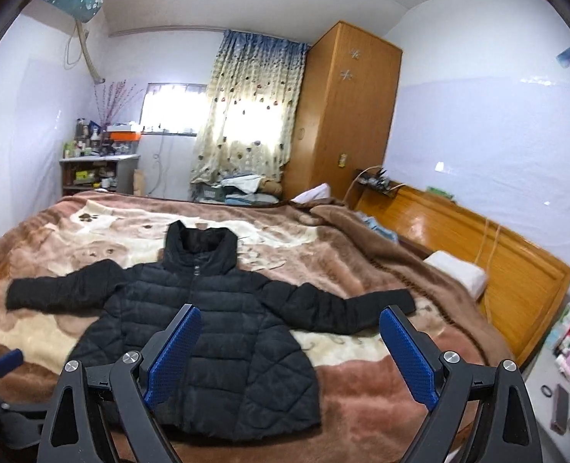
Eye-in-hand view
**Along the viewing direction, how far away is the wardrobe at (344, 112), in cm? Answer in a sentence.**
The estimated depth of the wardrobe at (344, 112) from the camera is 147.2 cm.

**Need the closer of the spot at (160, 228) and the wooden headboard at (482, 247) to the camera. Answer in a sentence.**
Comparing the spot at (160, 228) with the wooden headboard at (482, 247), the nearer to the camera is the wooden headboard at (482, 247).

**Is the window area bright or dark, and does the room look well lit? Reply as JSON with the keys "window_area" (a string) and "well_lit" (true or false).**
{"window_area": "bright", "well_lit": true}

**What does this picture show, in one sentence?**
A dark puffer jacket lies spread out on a bed with a brown and cream cover in a bedroom, with black and blue gripper fingers in the foreground.

**Compute the depth of the cluttered shelf at (98, 170) in camera coordinates. Report lengths in cm. Answer in a sentence.**
Relative to the camera, the cluttered shelf at (98, 170) sits at a depth of 162.3 cm.

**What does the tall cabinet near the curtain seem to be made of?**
It seems to be made of wood.

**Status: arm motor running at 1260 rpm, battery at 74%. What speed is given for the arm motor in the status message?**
1260 rpm

